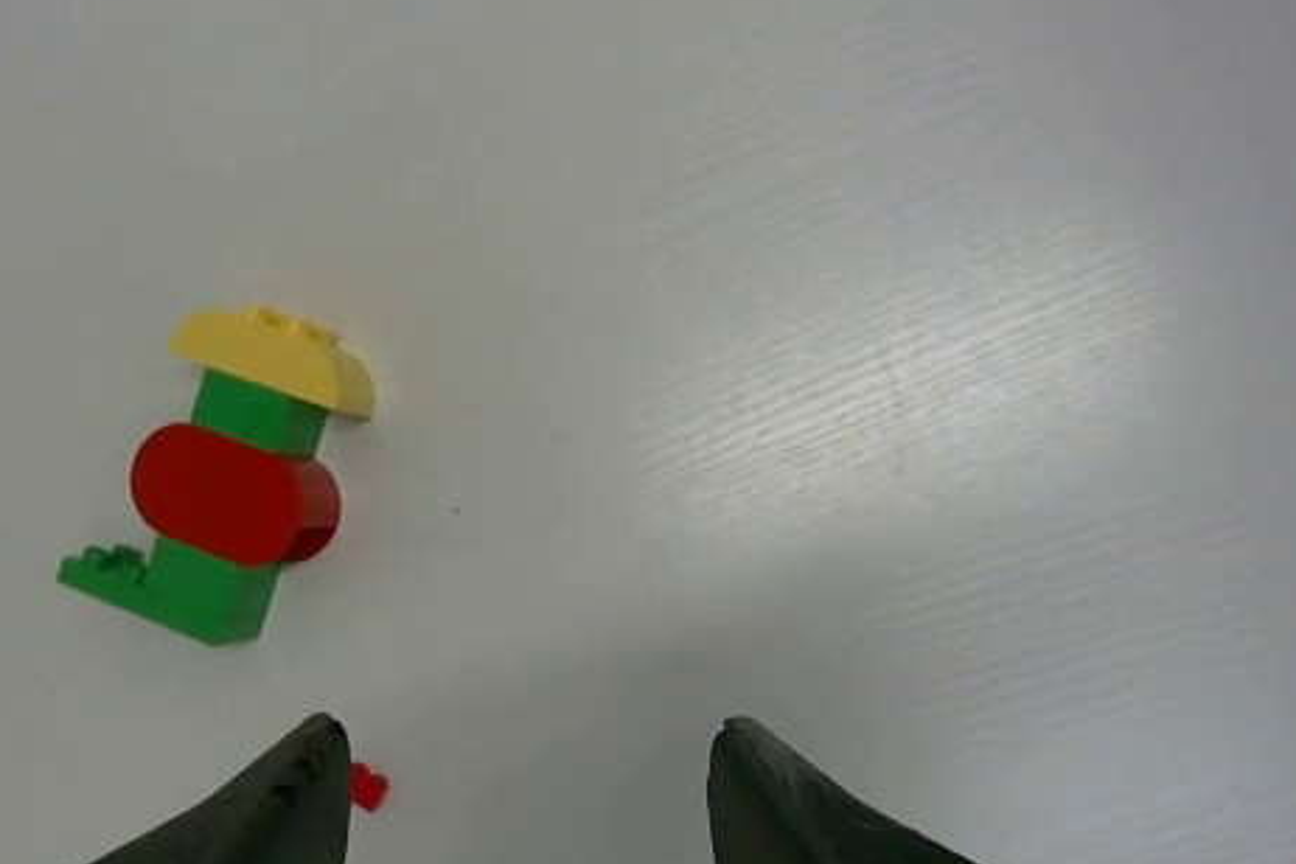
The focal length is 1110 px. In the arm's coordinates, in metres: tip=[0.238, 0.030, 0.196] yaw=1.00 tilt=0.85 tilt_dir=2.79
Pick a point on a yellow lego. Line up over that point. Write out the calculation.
Yellow lego: at (267, 349)
Going straight down, the gripper lands at: (694, 627)
Error right in the image ≈ -0.125 m
Error up in the image ≈ 0.087 m
Image right, in the arm's axes = (cos(yaw), sin(yaw)) = (cos(1.00), sin(1.00)) = (0.540, 0.841)
Image up, in the arm's axes = (-sin(yaw), cos(yaw)) = (-0.841, 0.540)
Move = error right × image right + error up × image up = -0.125 × (0.540, 0.841) + 0.087 × (-0.841, 0.540) = (-0.141, -0.058) m
New position = tip + move = (0.238, 0.030) + (-0.141, -0.058) = (0.097, -0.028) m
Length of the move = √((-0.141)² + (-0.058)²) = 0.152 m
Lined up before the move (within 0.02 m)? 0.152 ≥ 0.02, so no
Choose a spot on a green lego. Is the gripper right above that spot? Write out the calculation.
Green lego: at (237, 408)
Going straight down, the gripper lands at: (694, 627)
Error right in the image ≈ -0.136 m
Error up in the image ≈ 0.071 m
Image right, in the arm's axes = (cos(yaw), sin(yaw)) = (cos(1.00), sin(1.00)) = (0.540, 0.841)
Image up, in the arm's axes = (-sin(yaw), cos(yaw)) = (-0.841, 0.540)
Move = error right × image right + error up × image up = -0.136 × (0.540, 0.841) + 0.071 × (-0.841, 0.540) = (-0.133, -0.076) m
New position = tip + move = (0.238, 0.030) + (-0.133, -0.076) = (0.105, -0.046) m
Length of the move = √((-0.133)² + (-0.076)²) = 0.153 m
Lined up (within 0.02 m)? 0.153 ≥ 0.02, so no
